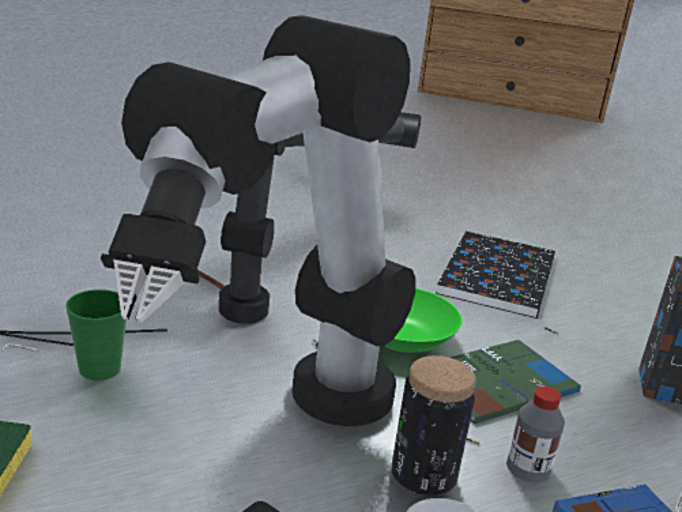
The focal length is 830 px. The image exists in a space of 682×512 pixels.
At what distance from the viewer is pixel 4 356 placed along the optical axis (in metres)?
1.115

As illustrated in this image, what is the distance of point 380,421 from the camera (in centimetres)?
107.6

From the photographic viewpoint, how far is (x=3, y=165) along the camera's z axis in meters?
1.734

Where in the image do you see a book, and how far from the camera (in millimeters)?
(511, 379), 1179 millimeters

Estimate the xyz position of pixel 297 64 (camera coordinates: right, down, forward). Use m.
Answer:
(-0.043, -0.185, 0.806)

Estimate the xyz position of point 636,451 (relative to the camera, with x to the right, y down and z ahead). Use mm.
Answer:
(378, 251, 1078)

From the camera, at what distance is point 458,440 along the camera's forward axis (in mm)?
927

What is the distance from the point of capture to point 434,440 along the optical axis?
3.010 ft

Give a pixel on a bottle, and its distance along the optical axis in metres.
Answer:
(537, 436), 0.973 metres

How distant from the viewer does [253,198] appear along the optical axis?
1.199m

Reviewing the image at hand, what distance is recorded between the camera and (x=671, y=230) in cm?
177.6

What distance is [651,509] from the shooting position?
2.350ft
